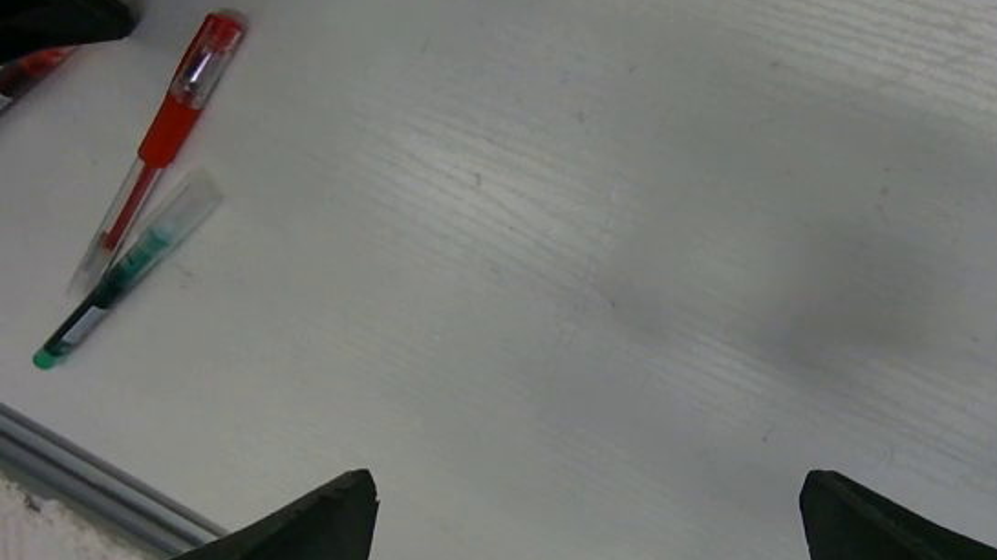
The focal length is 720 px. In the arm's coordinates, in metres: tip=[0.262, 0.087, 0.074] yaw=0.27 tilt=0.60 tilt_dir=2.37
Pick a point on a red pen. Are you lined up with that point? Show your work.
Red pen: at (213, 44)
Going straight down, the gripper lands at: (678, 364)
Error right in the picture ~ -0.158 m
Error up in the picture ~ 0.100 m
Picture right, in the arm's axes = (cos(yaw), sin(yaw)) = (cos(0.27), sin(0.27)) = (0.964, 0.267)
Picture up, in the arm's axes = (-sin(yaw), cos(yaw)) = (-0.267, 0.964)
Move = error right * picture right + error up * picture up = -0.158 * (0.964, 0.267) + 0.100 * (-0.267, 0.964) = (-0.179, 0.054) m
Goal = tip + move = (0.262, 0.087) + (-0.179, 0.054) = (0.083, 0.141) m
Length of the move = sqrt((-0.179)**2 + 0.054**2) = 0.187 m
Lined up (within 0.02 m)? 0.187 >= 0.02, so no
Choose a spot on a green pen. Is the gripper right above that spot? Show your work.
Green pen: at (192, 200)
Going straight down, the gripper lands at: (678, 364)
Error right in the picture ~ -0.182 m
Error up in the picture ~ 0.048 m
Picture right, in the arm's axes = (cos(yaw), sin(yaw)) = (cos(0.27), sin(0.27)) = (0.964, 0.267)
Picture up, in the arm's axes = (-sin(yaw), cos(yaw)) = (-0.267, 0.964)
Move = error right * picture right + error up * picture up = -0.182 * (0.964, 0.267) + 0.048 * (-0.267, 0.964) = (-0.188, -0.002) m
Goal = tip + move = (0.262, 0.087) + (-0.188, -0.002) = (0.074, 0.085) m
Length of the move = sqrt((-0.188)**2 + (-0.002)**2) = 0.188 m
Lined up (within 0.02 m)? 0.188 >= 0.02, so no
